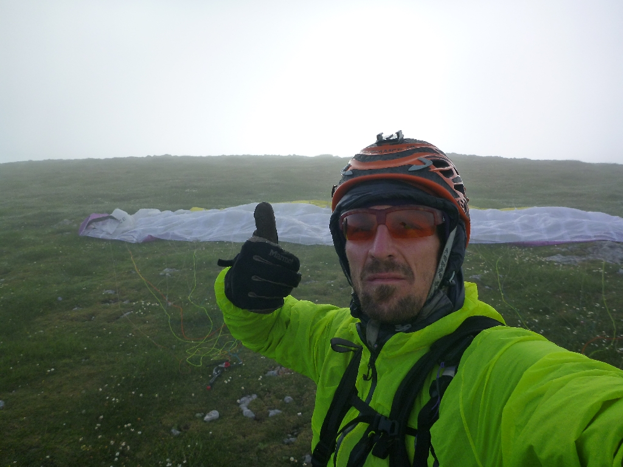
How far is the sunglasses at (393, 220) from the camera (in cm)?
69.0
